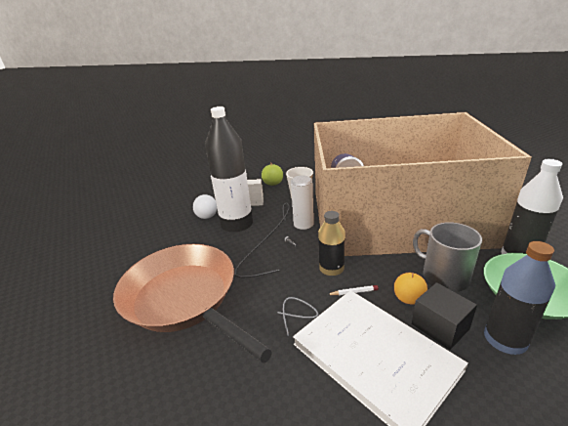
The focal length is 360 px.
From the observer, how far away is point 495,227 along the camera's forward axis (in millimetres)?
775

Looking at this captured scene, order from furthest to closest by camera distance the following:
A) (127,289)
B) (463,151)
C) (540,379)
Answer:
1. (463,151)
2. (127,289)
3. (540,379)

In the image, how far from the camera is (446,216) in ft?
2.501

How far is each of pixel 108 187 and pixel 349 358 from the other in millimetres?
1023

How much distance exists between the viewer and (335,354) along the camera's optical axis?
578mm

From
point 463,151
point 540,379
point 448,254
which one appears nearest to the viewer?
point 540,379

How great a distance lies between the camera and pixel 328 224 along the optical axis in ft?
2.355

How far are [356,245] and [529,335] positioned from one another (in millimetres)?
352

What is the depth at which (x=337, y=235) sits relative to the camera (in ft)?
2.356

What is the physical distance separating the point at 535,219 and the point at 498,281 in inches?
5.53

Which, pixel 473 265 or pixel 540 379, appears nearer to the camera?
pixel 540 379

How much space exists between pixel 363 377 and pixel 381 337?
0.274 feet

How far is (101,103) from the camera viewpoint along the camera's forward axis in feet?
7.641

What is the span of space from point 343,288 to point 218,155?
0.409 m

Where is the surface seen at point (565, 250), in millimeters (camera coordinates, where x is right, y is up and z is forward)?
(617, -83, 783)

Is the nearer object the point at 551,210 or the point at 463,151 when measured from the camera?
the point at 551,210

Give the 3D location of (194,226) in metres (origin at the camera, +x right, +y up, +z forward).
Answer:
(-0.245, -0.036, 0.977)

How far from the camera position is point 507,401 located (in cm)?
51.5

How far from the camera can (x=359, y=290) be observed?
71.4cm

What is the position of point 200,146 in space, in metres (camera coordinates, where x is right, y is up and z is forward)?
(-0.353, 0.283, 1.509)

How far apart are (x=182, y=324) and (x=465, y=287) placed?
0.547m

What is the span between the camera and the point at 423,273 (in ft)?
2.471
